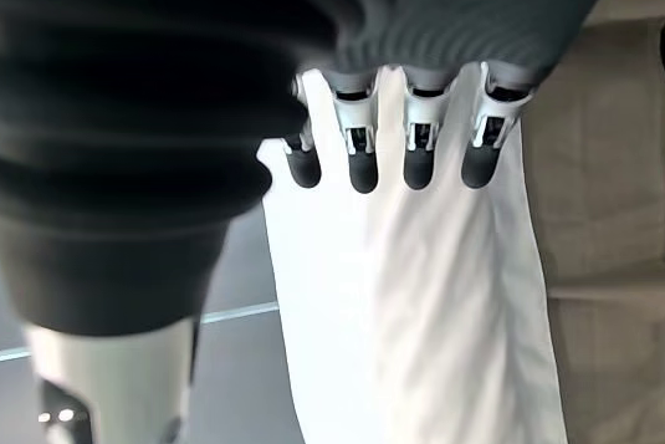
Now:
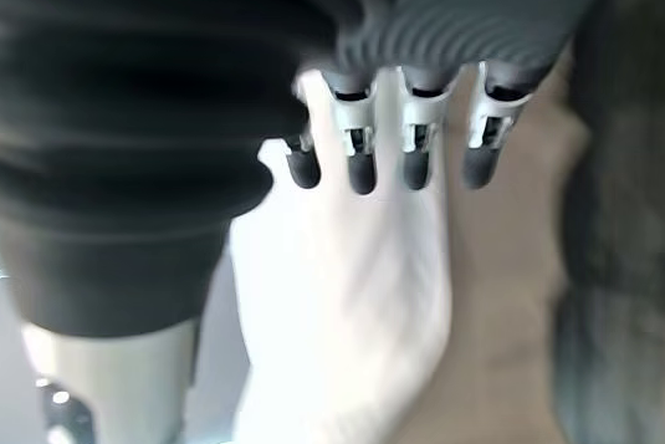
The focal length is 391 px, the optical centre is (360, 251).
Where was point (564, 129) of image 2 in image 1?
out of view
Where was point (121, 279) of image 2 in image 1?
on the gripper
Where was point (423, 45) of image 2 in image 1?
on the gripper
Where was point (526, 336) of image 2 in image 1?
out of view
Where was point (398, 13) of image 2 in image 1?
on the gripper
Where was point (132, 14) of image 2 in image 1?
on the gripper
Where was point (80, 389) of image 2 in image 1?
on the gripper
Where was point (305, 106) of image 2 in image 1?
on the gripper
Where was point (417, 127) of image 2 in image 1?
on the gripper
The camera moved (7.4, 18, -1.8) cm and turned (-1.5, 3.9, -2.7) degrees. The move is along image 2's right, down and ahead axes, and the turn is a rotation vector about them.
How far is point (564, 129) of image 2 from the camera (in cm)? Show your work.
Match in image 1: out of view, so can't triangulate
Estimated depth ≈ 43.5 cm
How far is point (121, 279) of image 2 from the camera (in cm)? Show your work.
Match in image 1: it moves with the camera, so can't triangulate
Estimated depth ≈ 6.6 cm
